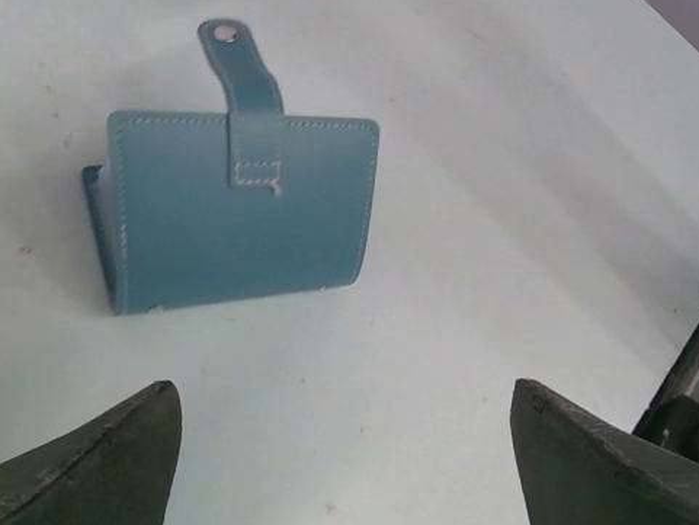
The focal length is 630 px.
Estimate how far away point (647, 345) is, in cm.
35.4
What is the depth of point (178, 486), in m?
0.236
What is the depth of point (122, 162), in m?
0.219
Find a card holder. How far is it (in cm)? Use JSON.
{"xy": [231, 194], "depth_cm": 24.1}
